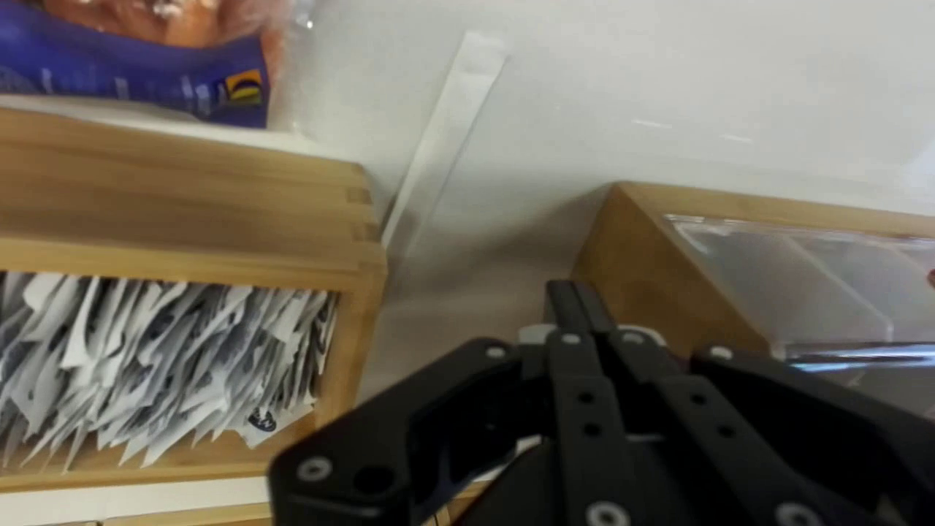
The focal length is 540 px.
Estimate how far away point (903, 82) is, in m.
0.23
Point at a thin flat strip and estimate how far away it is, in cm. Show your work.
Pixel: (444, 143)
Edge pixels: (395, 254), (490, 35)
Size in pixels = sqrt((490 - 395)**2 + (254 - 35)**2) = 239 px
Actual size ~ 8.9 cm
Depth = focal length * actual size / size in pixels = 540 * 8.9 / 239 = 20.1 cm
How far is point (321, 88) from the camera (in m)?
0.17
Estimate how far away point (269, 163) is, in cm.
17.2
